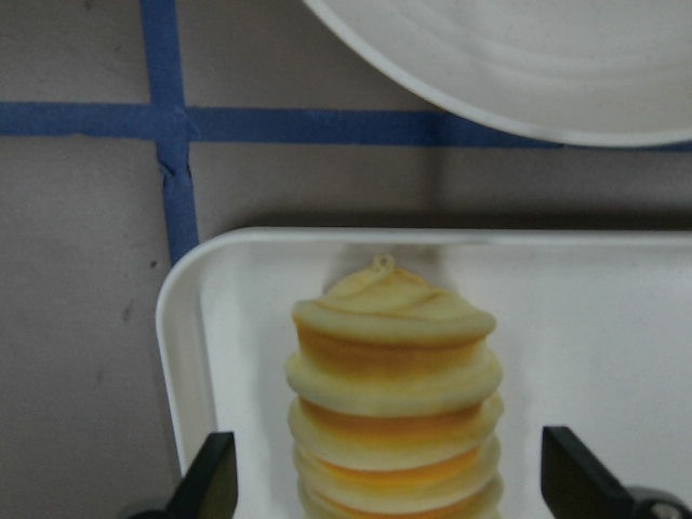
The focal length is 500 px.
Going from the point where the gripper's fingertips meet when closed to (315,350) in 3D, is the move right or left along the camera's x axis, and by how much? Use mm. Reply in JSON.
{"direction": "left", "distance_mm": 21}

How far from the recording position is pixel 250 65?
14.1cm

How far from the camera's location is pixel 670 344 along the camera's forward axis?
165mm

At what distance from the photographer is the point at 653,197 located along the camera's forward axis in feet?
0.490

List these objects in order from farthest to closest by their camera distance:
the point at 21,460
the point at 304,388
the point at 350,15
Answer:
the point at 21,460
the point at 304,388
the point at 350,15

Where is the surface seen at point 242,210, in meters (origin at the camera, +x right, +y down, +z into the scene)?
(-0.034, -0.014, 0.157)

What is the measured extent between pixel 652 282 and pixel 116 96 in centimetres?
17.3

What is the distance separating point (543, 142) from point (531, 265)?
3.8 centimetres

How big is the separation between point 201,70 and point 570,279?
12.8 cm

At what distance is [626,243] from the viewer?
0.142 meters

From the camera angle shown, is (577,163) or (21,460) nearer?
(577,163)

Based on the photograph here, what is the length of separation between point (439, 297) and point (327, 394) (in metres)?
0.041

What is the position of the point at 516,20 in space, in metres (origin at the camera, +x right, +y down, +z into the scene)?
(0.042, -0.061, 0.129)

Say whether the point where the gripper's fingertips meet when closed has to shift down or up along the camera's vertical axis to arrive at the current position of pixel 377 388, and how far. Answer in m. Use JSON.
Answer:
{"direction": "up", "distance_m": 0.026}

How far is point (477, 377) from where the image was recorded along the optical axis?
5.33 inches

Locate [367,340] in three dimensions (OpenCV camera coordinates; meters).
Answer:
(0.004, 0.022, 0.131)

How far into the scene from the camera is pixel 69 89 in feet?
0.478

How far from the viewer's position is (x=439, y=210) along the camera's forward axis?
0.154 meters

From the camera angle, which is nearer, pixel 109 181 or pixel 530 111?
pixel 530 111

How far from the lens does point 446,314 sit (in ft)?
0.449

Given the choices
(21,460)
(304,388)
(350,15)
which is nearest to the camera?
(350,15)

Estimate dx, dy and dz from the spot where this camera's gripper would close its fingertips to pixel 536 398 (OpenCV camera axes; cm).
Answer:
(5.4, -1.0, 1.6)

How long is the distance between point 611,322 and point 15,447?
0.228m

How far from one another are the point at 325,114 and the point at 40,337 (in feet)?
0.426

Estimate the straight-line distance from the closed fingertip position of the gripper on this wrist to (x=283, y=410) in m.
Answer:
0.043

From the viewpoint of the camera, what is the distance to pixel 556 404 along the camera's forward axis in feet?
0.577

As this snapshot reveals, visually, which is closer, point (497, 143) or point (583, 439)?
point (497, 143)
